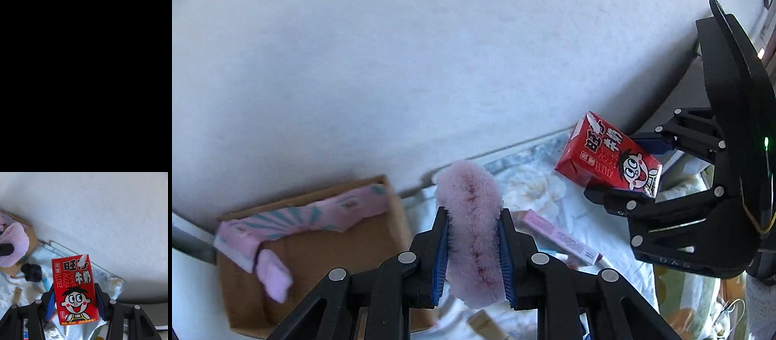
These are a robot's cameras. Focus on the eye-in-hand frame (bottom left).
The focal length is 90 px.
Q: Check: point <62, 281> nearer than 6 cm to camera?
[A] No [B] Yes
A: A
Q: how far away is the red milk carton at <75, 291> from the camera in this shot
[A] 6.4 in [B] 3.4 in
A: B
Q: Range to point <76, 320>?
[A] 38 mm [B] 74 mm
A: B
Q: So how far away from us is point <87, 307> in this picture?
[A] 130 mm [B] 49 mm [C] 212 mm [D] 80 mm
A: D
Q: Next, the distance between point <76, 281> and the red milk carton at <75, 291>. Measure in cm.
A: 1.1 cm
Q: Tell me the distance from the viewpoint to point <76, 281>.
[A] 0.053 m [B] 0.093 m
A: B
